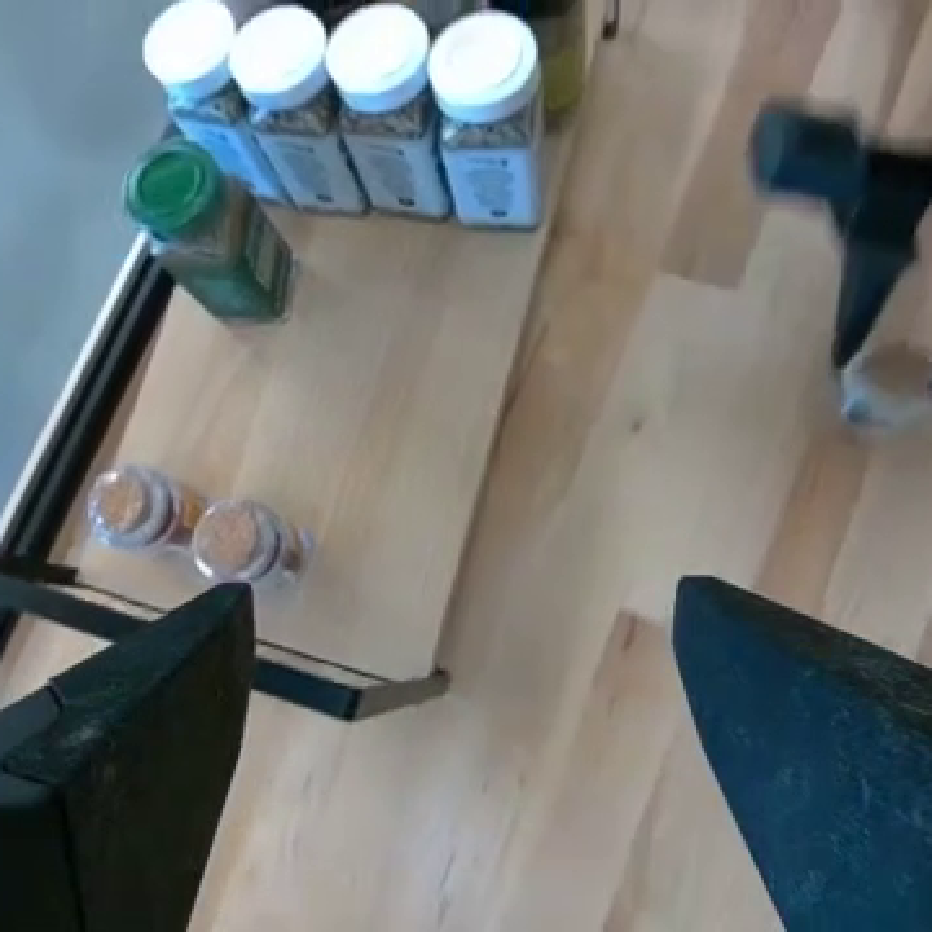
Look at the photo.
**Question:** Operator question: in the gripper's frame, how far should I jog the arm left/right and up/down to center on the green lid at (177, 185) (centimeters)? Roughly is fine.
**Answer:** left by 10 and up by 5

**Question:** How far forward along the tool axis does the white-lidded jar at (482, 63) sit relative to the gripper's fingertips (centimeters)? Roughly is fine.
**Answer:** 24

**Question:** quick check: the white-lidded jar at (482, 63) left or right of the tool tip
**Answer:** right

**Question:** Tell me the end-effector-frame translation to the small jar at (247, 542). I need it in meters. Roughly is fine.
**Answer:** left by 0.07, down by 0.10 and forward by 0.25

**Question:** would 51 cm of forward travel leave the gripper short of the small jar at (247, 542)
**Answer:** no

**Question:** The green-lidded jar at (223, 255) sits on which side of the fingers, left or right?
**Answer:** left

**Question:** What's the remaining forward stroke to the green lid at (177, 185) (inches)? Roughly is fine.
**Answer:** 11

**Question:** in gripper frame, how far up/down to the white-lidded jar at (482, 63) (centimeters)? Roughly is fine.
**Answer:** up by 9

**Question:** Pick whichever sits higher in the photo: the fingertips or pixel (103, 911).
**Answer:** the fingertips

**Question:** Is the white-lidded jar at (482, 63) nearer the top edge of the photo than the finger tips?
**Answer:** yes

